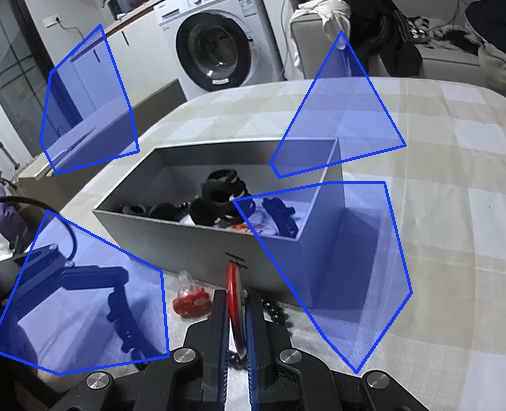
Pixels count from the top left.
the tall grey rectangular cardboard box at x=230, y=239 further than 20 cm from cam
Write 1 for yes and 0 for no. 0
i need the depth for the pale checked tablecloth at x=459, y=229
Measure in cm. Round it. 17 cm
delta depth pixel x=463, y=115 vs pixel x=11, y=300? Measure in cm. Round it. 16 cm
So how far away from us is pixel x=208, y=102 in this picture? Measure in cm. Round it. 56 cm
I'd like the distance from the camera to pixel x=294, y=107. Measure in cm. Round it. 41 cm
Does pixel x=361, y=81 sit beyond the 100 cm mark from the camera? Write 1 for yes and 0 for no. 0
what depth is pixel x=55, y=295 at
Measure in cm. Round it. 24 cm
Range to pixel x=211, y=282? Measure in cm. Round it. 20 cm
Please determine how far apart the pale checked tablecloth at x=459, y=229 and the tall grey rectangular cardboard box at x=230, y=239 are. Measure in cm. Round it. 17 cm
